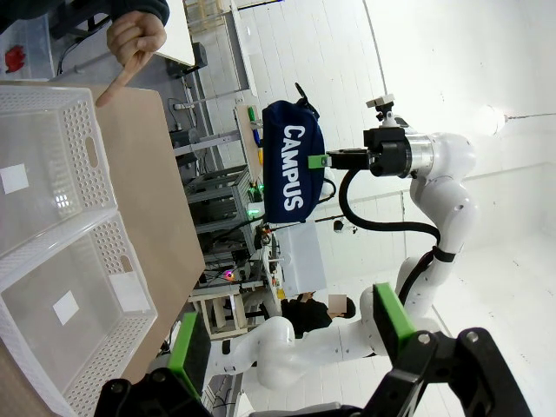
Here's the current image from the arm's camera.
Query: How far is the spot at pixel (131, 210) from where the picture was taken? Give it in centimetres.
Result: 61.4 centimetres
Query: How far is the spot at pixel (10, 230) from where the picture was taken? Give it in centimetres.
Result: 32.2 centimetres
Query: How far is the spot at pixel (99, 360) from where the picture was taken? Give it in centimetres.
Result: 41.0 centimetres
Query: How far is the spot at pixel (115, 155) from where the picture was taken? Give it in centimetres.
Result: 58.0 centimetres
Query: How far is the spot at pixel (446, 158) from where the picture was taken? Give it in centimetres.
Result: 52.8 centimetres
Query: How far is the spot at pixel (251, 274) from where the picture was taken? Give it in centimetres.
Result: 247.1 centimetres
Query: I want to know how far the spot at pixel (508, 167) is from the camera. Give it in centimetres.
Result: 321.0 centimetres
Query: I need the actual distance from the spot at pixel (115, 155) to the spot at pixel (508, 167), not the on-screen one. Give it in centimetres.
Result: 429.3 centimetres
